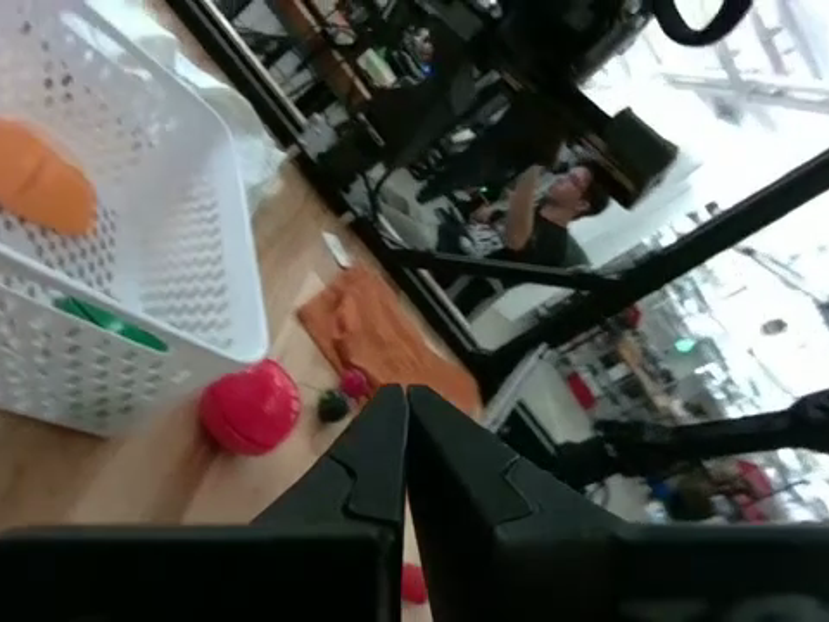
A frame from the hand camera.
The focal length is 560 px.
Operator: remaining fingertip advance to the red ball at pixel 249,405 (centimeters)? Roughly is fine. Digits only.
Robot: 17
Operator: Measured only along the gripper's pointing direction, how far away from the fingertips is the pink ball at pixel 353,380 (centimeters)? Roughly is fine. Digits only.
Robot: 33
Operator: sideways move needed to align with the red ball at pixel 249,405 (centimeters)? Roughly is fine.
Robot: left by 7
Operator: Is it a move to the right to line the TCP up with the pink ball at pixel 353,380? Reply YES or NO.
Robot: NO
